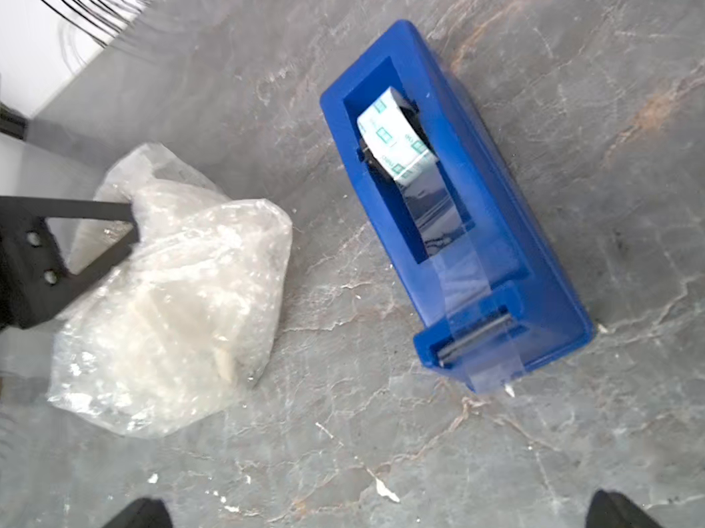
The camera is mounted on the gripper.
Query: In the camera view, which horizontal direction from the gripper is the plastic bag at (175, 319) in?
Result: Left.
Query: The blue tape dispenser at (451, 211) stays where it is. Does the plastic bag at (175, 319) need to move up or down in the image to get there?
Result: Up.
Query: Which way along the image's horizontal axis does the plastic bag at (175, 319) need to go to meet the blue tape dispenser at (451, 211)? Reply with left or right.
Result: Right.
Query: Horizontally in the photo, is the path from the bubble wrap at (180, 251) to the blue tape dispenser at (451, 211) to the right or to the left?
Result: Right.
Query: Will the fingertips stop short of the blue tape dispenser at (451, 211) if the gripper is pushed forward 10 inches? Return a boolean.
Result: False
